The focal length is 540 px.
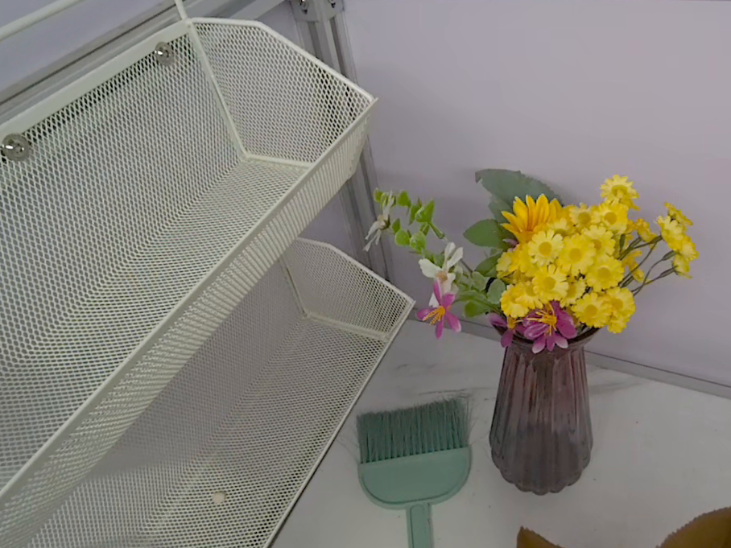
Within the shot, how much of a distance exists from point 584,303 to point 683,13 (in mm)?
227

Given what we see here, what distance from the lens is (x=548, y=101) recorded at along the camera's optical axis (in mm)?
499

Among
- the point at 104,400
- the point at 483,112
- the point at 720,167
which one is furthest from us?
the point at 483,112

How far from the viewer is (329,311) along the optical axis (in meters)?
0.550

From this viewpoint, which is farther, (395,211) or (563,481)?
(563,481)

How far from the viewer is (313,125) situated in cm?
41.0

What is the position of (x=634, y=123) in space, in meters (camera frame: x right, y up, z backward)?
(0.236, 0.121, -0.464)

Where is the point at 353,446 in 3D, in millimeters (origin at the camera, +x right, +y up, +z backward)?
(-11, -184, -602)

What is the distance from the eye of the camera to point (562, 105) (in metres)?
0.493

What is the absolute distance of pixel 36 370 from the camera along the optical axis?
345 millimetres

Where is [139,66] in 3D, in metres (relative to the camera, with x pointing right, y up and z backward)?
(-0.141, 0.122, -0.392)

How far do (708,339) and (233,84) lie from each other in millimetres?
511

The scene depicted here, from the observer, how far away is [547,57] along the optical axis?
1.568 feet

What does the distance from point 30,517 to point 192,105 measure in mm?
282

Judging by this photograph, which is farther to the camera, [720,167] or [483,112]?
[483,112]

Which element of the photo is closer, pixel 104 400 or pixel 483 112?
pixel 104 400

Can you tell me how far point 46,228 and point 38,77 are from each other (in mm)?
80

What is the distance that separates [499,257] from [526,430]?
167mm

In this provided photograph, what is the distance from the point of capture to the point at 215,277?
27.3 centimetres

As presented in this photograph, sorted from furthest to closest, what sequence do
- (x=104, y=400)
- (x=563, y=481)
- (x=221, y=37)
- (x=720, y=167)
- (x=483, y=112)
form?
(x=483, y=112), (x=563, y=481), (x=720, y=167), (x=221, y=37), (x=104, y=400)

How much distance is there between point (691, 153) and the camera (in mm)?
450

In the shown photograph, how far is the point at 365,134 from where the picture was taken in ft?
1.270

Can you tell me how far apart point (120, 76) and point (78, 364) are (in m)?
0.171
